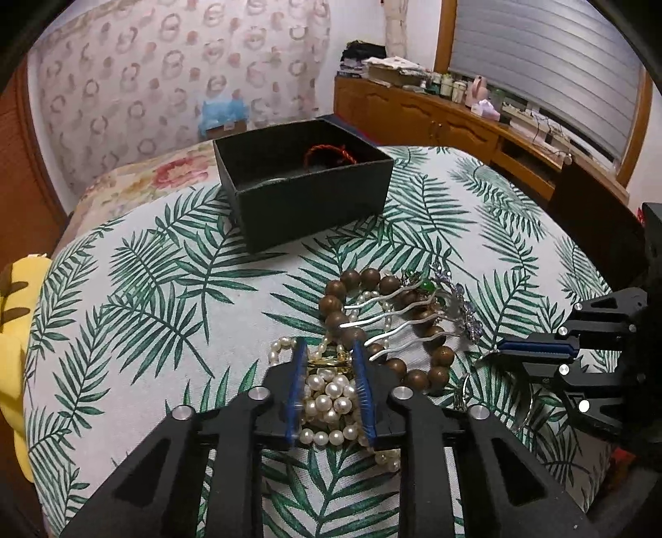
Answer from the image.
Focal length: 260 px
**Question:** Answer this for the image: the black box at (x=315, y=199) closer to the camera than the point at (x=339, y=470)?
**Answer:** no

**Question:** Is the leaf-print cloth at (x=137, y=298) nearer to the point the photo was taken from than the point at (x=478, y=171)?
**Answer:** yes

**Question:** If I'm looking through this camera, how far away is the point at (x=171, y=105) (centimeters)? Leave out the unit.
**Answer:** 122

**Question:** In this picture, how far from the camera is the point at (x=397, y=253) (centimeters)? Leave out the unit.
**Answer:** 20

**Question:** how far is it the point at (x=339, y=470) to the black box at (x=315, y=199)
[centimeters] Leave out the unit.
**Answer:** 17

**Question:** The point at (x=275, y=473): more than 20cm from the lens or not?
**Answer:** no

